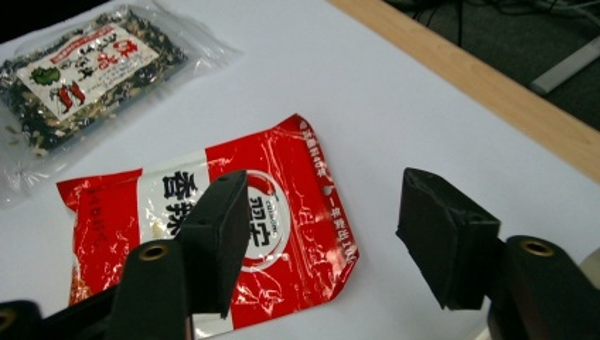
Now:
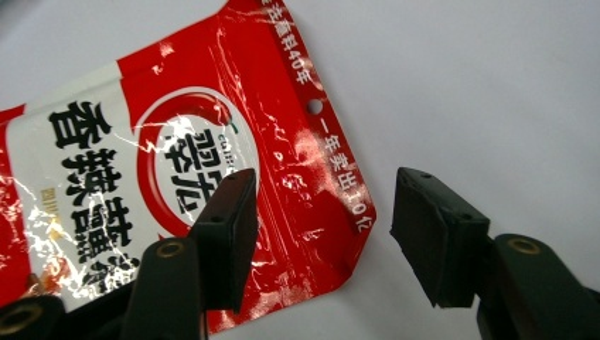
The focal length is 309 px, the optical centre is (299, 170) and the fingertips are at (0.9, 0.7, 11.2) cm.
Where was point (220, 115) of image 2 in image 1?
[268, 189]
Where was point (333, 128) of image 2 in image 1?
[337, 203]
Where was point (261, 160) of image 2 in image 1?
[291, 219]
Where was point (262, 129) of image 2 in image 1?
[293, 200]
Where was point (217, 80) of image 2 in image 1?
[267, 167]
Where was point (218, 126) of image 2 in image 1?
[266, 196]
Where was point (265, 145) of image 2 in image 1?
[295, 209]
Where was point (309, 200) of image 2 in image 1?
[319, 244]
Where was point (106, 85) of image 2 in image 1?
[197, 163]
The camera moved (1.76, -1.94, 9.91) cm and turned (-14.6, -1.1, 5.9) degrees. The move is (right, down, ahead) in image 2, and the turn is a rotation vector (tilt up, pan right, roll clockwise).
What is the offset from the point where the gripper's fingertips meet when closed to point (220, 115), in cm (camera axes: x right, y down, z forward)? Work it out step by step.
In image 1: (268, 189)
Lens distortion: small
With the camera's turn undone = (268, 189) rotated by (14.6, 1.1, -5.9) degrees = (272, 113)
Shift in x = 272 - 220 = 52 px
Pixels from centre = 272 - 299 = -27 px
Depth = (focal length · move right - pixels from centre · move ahead) / shift = (309 · 1.76 - (-27) · 9.91) / 52 = (543.84 - (-267.57)) / 52 = 811.41 / 52 = 15.6 cm
Right of the camera = (x - centre x) · depth / focal length = (220 - 299) · 15.6 / 309 = -4.0 cm
Down from the camera = (y - centre y) · depth / focal length = (115 - 170) · 15.6 / 309 = -2.8 cm
From the fingertips = (right, down, depth) - fingertips = (-4.0, -2.8, 15.6) - (0.9, 0.7, 11.2) = (-4.9, -3.5, 4.4) cm
Between the fingers? no
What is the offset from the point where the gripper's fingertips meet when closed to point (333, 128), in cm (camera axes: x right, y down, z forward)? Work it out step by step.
In image 1: (337, 203)
Lens distortion: small
With the camera's turn undone = (337, 203) rotated by (14.6, 1.1, -5.9) degrees = (342, 119)
Shift in x = 342 - 333 = 9 px, too small to triangulate
Estimated depth ≈ 14.1 cm
Right of the camera = (x - centre x) · depth / focal length = (333 - 299) · 14.1 / 309 = 1.6 cm
Down from the camera = (y - centre y) · depth / focal length = (128 - 170) · 14.1 / 309 = -1.9 cm
From the fingertips = (right, down, depth) - fingertips = (1.6, -1.9, 14.1) - (0.9, 0.7, 11.2) = (0.7, -2.6, 2.9) cm
Between the fingers? no
